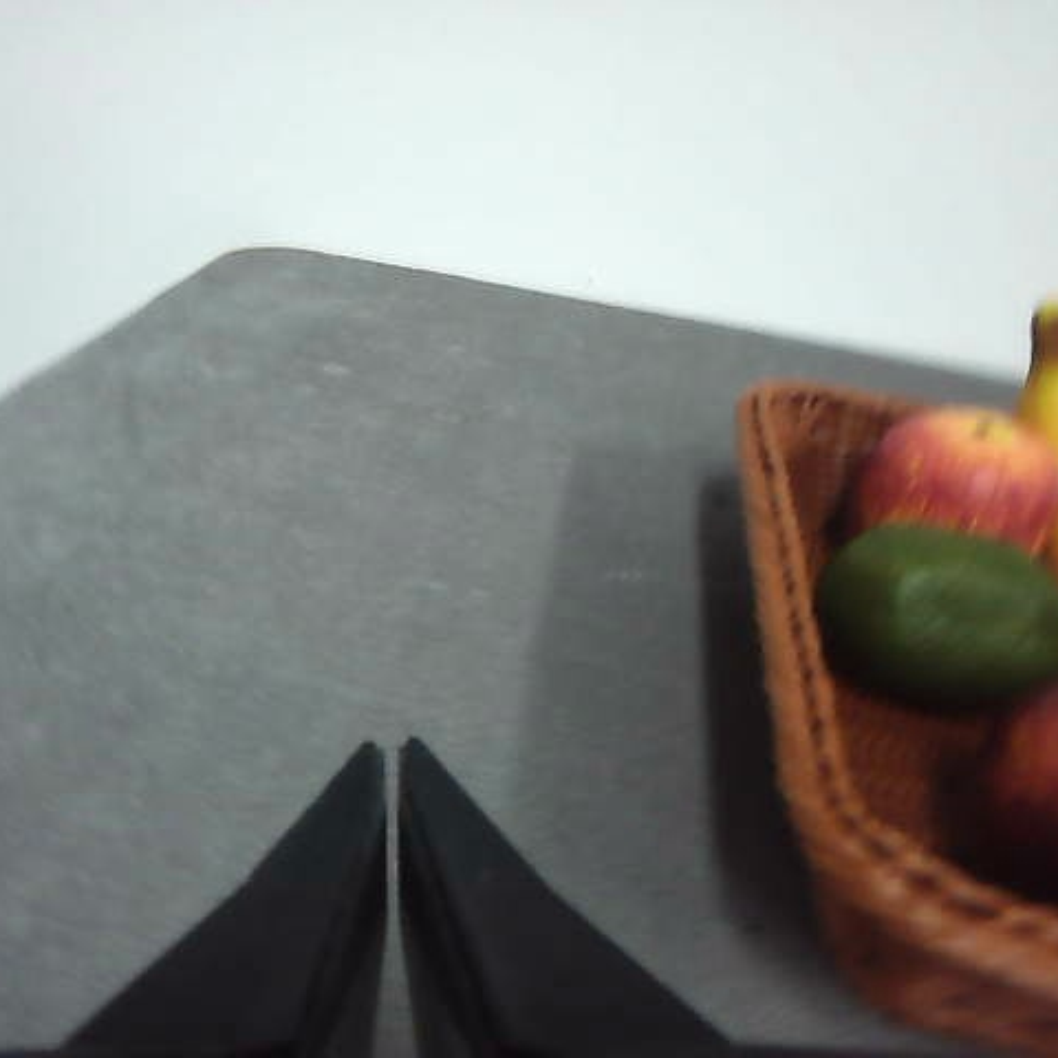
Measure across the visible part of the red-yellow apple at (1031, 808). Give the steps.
True size ≈ 4.7 cm
Edge pixels: (1031, 699), (1031, 891)
Size in pixels = 891 - 699 = 192 px
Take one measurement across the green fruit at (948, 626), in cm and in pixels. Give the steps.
True size ≈ 5.5 cm
Edge pixels: (934, 704), (966, 535)
Size in pixels = √((966 - 934)² + (704 - 535)²) = 172 px
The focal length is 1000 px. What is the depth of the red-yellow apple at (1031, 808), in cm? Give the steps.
Depth = focal length · true size / size in pixels = 1000 · 4.7 / 192 = 24.5 cm
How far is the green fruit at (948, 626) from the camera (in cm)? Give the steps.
Depth = focal length · true size / size in pixels = 1000 · 5.5 / 172 = 32.0 cm
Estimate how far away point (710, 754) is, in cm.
31.5
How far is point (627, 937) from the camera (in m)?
0.252
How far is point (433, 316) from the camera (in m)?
0.649
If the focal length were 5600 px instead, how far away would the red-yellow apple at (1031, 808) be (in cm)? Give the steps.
Depth = focal length · true size / size in pixels = 5600 · 4.7 / 192 = 137.1 cm
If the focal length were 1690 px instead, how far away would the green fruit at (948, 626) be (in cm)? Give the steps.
Depth = focal length · true size / size in pixels = 1690 · 5.5 / 172 = 54.0 cm
